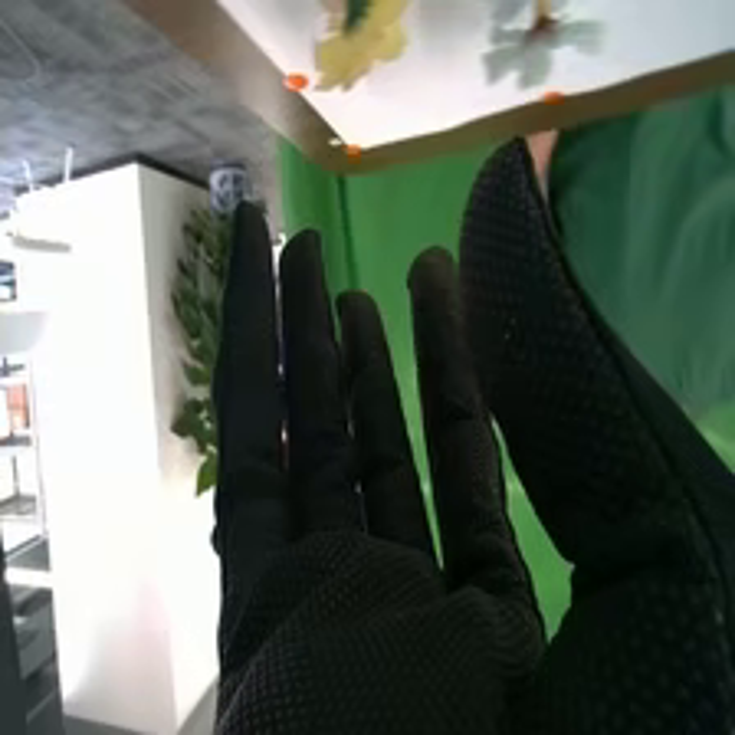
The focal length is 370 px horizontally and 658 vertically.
Q1. What's the camera depth reading for the spot at pixel (142, 582)? Give it in centimetres. Roughly is fine.
A1. ~233 centimetres.

Q2. Tell me how far into the scene the spot at pixel (159, 349) sits, measured from the camera. Give it in centimetres. Roughly is fine.
A2. ~233 centimetres.

Q3. depth from camera for the spot at pixel (178, 572)
Give it in centimetres. Roughly is fine.
A3. ~242 centimetres.

